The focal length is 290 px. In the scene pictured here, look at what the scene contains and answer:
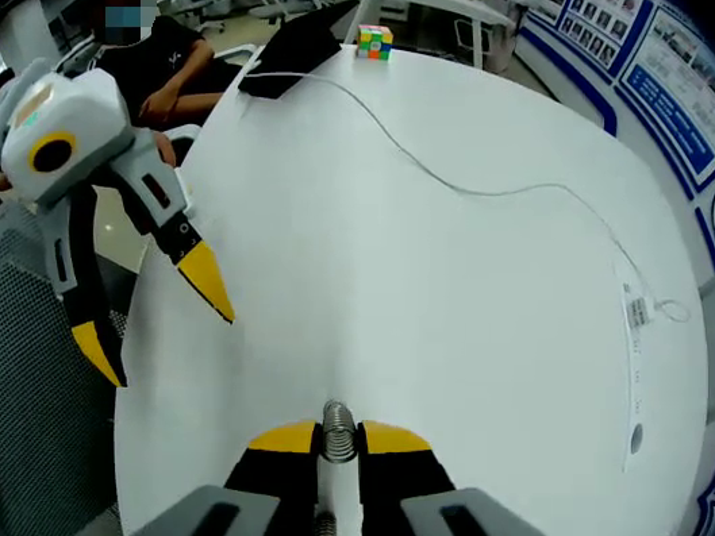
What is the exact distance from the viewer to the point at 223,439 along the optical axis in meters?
0.165

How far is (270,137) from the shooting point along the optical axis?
29.6cm

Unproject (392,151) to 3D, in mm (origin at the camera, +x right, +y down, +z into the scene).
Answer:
(40, -130, 299)

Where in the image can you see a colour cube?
(375, 39)

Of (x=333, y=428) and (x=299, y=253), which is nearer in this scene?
(x=333, y=428)

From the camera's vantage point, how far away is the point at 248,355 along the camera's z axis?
7.68 inches

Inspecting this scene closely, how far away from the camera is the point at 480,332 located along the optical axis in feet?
0.724

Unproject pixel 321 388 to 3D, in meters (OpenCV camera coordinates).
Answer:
(-0.026, 0.086, 0.191)

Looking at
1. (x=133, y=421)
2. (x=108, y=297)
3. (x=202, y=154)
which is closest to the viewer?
(x=133, y=421)

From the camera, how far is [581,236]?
0.287 m

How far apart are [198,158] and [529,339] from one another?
0.395 m

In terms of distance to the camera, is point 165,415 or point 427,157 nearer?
point 165,415

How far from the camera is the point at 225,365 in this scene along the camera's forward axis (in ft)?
0.622

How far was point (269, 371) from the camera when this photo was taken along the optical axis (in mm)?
192

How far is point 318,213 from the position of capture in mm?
253

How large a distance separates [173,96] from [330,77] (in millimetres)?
448

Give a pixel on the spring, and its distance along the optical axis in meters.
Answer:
(335, 428), 0.108 meters

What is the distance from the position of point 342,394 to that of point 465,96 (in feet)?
1.520

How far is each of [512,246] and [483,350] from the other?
4.58 inches
